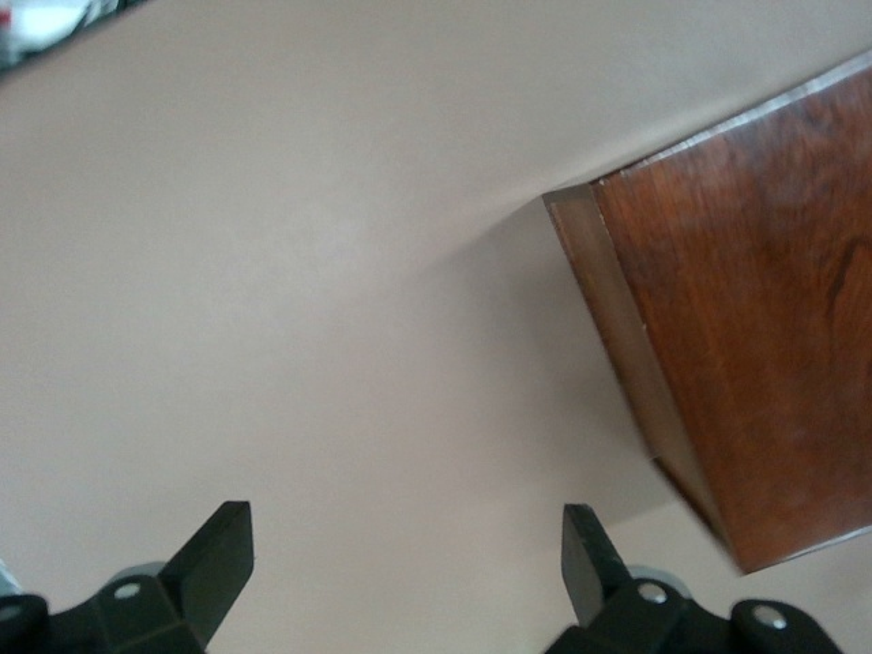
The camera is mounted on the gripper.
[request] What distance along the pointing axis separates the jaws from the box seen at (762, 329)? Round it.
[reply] 0.23 meters
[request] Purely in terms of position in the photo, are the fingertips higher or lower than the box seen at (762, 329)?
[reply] lower
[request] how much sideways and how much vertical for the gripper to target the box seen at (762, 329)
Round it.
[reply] 0.25 meters right, 0.05 meters up
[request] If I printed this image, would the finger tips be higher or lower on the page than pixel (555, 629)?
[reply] higher
